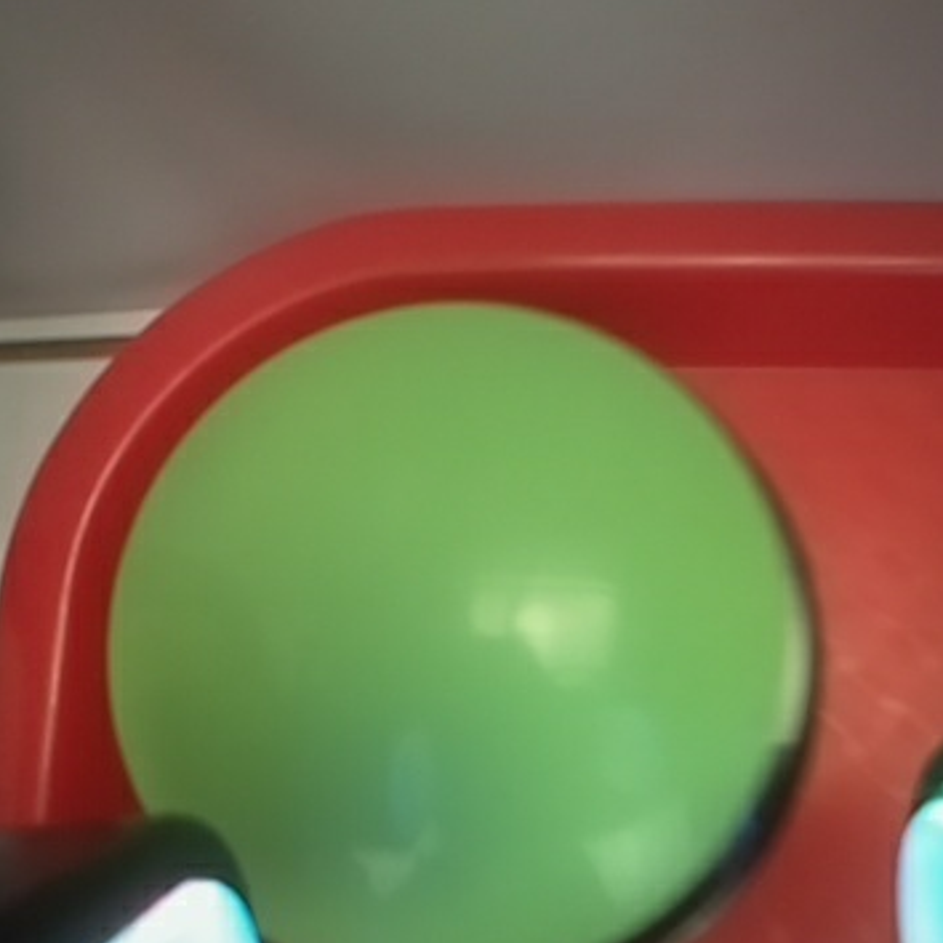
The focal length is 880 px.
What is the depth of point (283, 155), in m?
0.113
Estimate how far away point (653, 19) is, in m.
0.095
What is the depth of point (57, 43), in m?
0.095
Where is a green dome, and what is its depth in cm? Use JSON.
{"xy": [464, 637], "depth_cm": 8.5}
